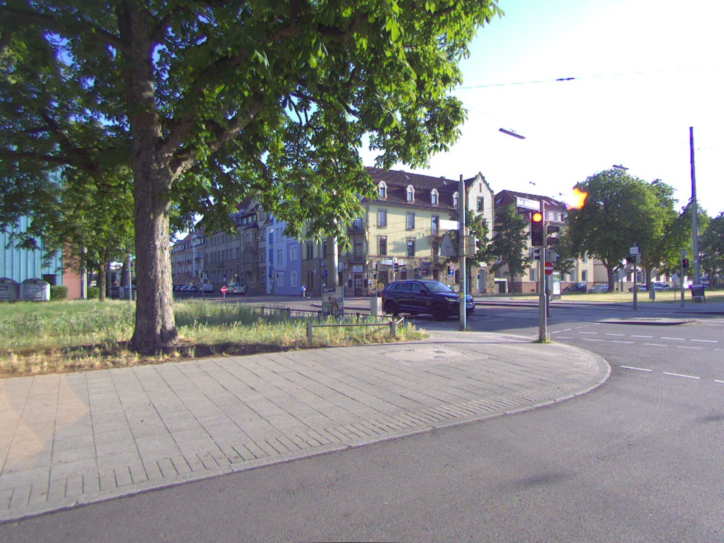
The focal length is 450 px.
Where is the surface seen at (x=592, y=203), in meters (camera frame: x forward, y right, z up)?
(60.01, 30.74, 8.69)

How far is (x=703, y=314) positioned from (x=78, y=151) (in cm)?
2128

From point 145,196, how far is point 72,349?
2.65m

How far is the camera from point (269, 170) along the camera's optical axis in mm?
12485

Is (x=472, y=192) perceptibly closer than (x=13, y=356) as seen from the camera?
No

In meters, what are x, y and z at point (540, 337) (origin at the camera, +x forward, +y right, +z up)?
(11.00, 4.39, -1.56)

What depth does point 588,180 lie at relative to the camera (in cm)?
5872

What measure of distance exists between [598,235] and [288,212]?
5517 centimetres

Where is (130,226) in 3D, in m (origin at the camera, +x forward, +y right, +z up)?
(7.63, -3.99, 0.75)

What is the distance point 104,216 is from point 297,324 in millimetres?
6239

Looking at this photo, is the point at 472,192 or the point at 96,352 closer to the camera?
the point at 96,352

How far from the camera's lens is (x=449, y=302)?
60.3ft

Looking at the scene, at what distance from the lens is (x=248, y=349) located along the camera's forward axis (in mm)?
8038

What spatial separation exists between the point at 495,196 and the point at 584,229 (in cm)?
2105

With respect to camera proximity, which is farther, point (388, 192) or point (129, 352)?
point (388, 192)

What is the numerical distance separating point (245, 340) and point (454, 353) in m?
3.92

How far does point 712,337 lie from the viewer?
11.1m

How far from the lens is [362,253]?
183 feet

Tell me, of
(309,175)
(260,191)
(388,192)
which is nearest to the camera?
(309,175)

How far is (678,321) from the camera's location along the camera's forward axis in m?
14.7

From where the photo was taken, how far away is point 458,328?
13.2 m

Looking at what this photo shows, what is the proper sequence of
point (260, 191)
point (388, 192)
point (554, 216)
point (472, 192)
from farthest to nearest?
point (554, 216) > point (472, 192) > point (388, 192) > point (260, 191)

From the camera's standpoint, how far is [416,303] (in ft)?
62.9
